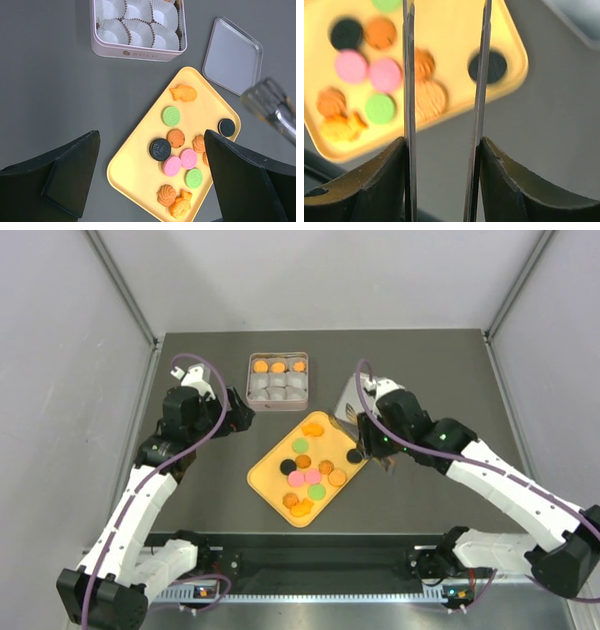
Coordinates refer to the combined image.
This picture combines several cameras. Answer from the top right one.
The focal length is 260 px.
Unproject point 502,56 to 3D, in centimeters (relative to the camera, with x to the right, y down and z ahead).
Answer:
(5.9, -6.4, 30.3)

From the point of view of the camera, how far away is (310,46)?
0.354 meters

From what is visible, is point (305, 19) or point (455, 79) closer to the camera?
point (455, 79)

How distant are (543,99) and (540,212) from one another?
0.278 meters

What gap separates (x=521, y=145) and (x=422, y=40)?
18.1 centimetres

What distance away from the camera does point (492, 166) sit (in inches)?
4.18

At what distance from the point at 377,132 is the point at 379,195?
0.283 meters

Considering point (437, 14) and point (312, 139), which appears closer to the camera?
point (437, 14)

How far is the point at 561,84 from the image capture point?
307 mm

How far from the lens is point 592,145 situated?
310mm

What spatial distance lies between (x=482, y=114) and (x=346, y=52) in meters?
0.192

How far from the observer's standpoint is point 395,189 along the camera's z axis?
0.107m

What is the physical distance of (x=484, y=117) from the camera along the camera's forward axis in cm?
32.8

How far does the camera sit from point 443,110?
1.061ft

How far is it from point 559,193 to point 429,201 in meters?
0.308

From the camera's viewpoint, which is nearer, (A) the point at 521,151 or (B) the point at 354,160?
(A) the point at 521,151

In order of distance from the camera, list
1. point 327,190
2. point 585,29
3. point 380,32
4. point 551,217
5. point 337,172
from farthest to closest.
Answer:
1. point 337,172
2. point 380,32
3. point 585,29
4. point 327,190
5. point 551,217

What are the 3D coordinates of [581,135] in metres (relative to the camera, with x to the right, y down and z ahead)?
(0.154, 0.029, 0.311)

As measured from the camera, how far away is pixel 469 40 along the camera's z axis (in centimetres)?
31.7

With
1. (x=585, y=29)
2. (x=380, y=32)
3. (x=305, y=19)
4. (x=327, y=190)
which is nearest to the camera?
(x=327, y=190)

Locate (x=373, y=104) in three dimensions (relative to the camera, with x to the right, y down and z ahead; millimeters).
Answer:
(-103, -8, 341)

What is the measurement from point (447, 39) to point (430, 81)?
57 millimetres

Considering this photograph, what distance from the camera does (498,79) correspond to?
30.7 centimetres
